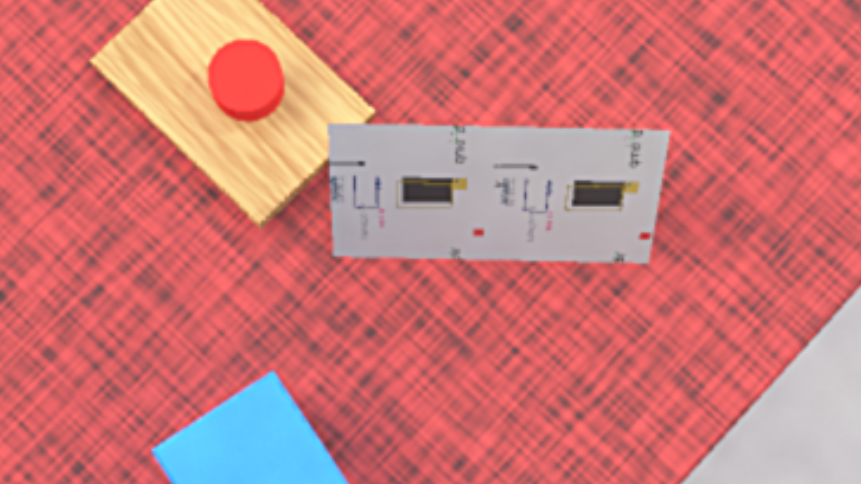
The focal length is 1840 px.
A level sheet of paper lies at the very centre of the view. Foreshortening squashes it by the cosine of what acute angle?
13°

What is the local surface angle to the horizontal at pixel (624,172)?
62°

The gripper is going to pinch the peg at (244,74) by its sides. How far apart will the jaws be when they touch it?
3 cm

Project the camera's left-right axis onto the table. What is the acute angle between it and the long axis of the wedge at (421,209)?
1°

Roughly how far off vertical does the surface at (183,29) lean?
90°

